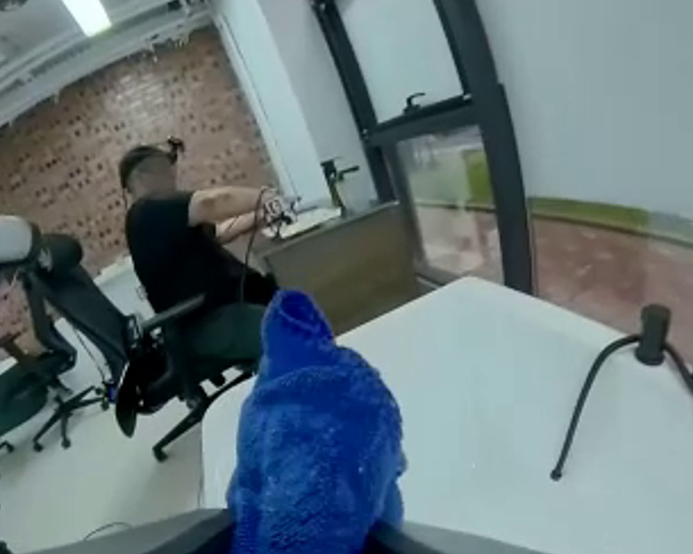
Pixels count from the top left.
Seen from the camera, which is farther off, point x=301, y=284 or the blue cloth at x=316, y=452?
point x=301, y=284
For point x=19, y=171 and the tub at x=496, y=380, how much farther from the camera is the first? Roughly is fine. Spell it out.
one hundred forty-one centimetres
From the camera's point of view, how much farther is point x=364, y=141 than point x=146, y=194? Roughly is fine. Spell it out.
seventy-two centimetres
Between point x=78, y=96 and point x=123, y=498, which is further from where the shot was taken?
point x=78, y=96
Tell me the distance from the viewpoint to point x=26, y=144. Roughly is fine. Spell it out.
two hundred eleven centimetres
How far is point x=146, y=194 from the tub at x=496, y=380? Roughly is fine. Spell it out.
one hundred twenty-five centimetres
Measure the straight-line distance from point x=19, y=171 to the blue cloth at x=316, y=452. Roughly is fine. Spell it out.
three hundred forty-seven centimetres
